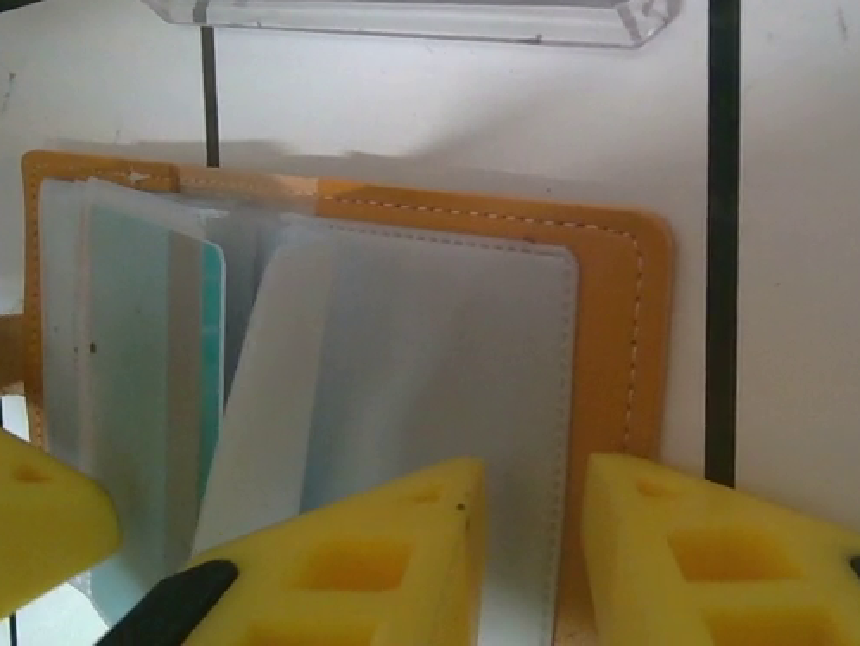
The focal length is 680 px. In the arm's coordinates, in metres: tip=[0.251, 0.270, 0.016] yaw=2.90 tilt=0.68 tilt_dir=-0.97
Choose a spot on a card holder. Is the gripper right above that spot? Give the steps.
Card holder: at (582, 270)
Spot straight below the gripper: (546, 486)
Gap right in the image ≈ 0.006 m
Gap up in the image ≈ 0.030 m
Image right, in the arm's axes = (cos(yaw), sin(yaw)) = (cos(2.90), sin(2.90)) = (-0.971, 0.239)
Image up, in the arm's axes = (-sin(yaw), cos(yaw)) = (-0.239, -0.971)
Move = gap right × image right + gap up × image up = 0.006 × (-0.971, 0.239) + 0.030 × (-0.239, -0.971) = (-0.013, -0.028) m
New position = tip + move = (0.251, 0.270) + (-0.013, -0.028) = (0.238, 0.242) m
Distance to move = √((-0.013)² + (-0.028)²) = 0.031 m
Lined up (within 0.02 m)? 0.031 ≥ 0.02, so no
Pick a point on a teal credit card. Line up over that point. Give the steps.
Teal credit card: at (152, 394)
Spot straight below the gripper: (546, 486)
Gap right in the image ≈ -0.078 m
Gap up in the image ≈ 0.006 m
Image right, in the arm's axes = (cos(yaw), sin(yaw)) = (cos(2.90), sin(2.90)) = (-0.971, 0.239)
Image up, in the arm's axes = (-sin(yaw), cos(yaw)) = (-0.239, -0.971)
Move = gap right × image right + gap up × image up = -0.078 × (-0.971, 0.239) + 0.006 × (-0.239, -0.971) = (0.074, -0.024) m
New position = tip + move = (0.251, 0.270) + (0.074, -0.024) = (0.325, 0.246) m
Distance to move = √(0.074² + (-0.024)²) = 0.078 m
Lined up already (within 0.02 m)? 0.078 ≥ 0.02, so no
